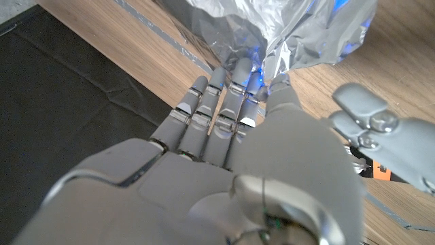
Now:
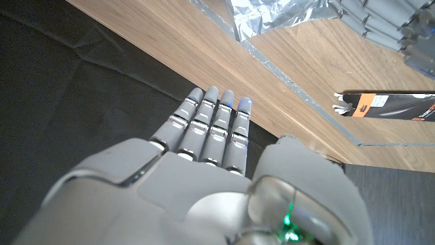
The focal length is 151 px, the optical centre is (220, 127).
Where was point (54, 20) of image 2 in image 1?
[100, 73]
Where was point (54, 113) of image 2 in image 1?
[71, 140]
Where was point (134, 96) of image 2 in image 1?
[140, 133]
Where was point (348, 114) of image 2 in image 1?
[366, 174]
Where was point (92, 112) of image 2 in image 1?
[100, 142]
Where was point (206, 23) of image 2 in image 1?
[198, 71]
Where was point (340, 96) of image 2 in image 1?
[347, 148]
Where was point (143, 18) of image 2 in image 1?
[156, 70]
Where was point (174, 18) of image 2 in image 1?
[175, 68]
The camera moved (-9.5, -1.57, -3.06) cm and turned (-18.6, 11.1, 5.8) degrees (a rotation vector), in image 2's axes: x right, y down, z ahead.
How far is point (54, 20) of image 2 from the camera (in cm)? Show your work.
In image 1: (100, 73)
Lens distortion: small, but non-square pixels can throw off triangulation
Depth by eye ~ 38.0 cm
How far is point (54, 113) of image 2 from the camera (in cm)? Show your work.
In image 1: (71, 140)
Lens distortion: small
Corrected for the turn = (71, 140) rotated by (18.6, -11.1, -5.8) degrees = (-3, 108)
Disparity in x = -3 - 54 = -57 px
Pixels from centre = -3 - 220 = -223 px
Depth = (focal length * move right - pixels from centre * move ahead) / disparity = (151 * (-9.5) - (-223) * (-3.06)) / (-57) = (-1434.5 - 682.38) / (-57) = -2116.88 / (-57) = 37.1 cm
